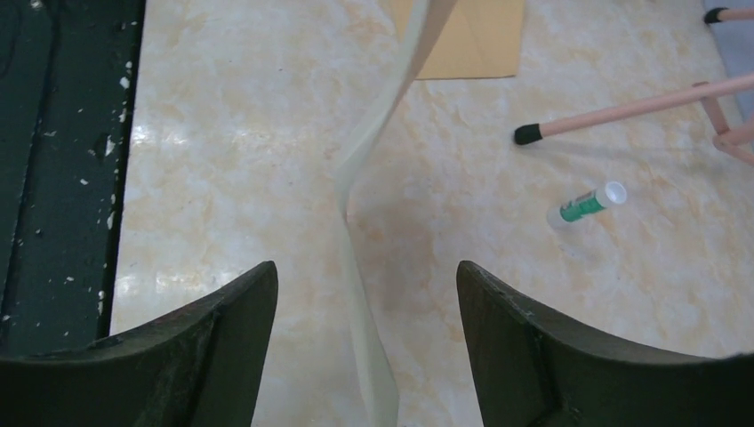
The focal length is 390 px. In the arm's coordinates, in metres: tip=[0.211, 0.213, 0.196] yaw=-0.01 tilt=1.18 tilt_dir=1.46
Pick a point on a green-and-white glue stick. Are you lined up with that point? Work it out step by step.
Green-and-white glue stick: pixel (608, 196)
Going straight down, the gripper lands at: (318, 304)
Offset right in the picture ≈ 0.225 m
Offset up in the picture ≈ 0.084 m
Picture right, in the arm's axes = (cos(yaw), sin(yaw)) = (cos(-0.01), sin(-0.01)) = (1.000, -0.010)
Picture up, in the arm's axes = (-sin(yaw), cos(yaw)) = (0.010, 1.000)
Move = offset right × picture right + offset up × picture up = 0.225 × (1.000, -0.010) + 0.084 × (0.010, 1.000) = (0.226, 0.082) m
Target = tip + move = (0.211, 0.213) + (0.226, 0.082) = (0.437, 0.295) m
Distance to move = √(0.226² + 0.082²) = 0.240 m
Lined up (within 0.02 m)? 0.240 ≥ 0.02, so no
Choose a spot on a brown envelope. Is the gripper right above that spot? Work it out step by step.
Brown envelope: pixel (475, 52)
Going straight down, the gripper lands at: (318, 304)
Offset right in the picture ≈ 0.159 m
Offset up in the picture ≈ 0.274 m
Picture right, in the arm's axes = (cos(yaw), sin(yaw)) = (cos(-0.01), sin(-0.01)) = (1.000, -0.010)
Picture up, in the arm's axes = (-sin(yaw), cos(yaw)) = (0.010, 1.000)
Move = offset right × picture right + offset up × picture up = 0.159 × (1.000, -0.010) + 0.274 × (0.010, 1.000) = (0.162, 0.272) m
Target = tip + move = (0.211, 0.213) + (0.162, 0.272) = (0.373, 0.485) m
Distance to move = √(0.162² + 0.272²) = 0.317 m
Lined up (within 0.02 m)? 0.317 ≥ 0.02, so no
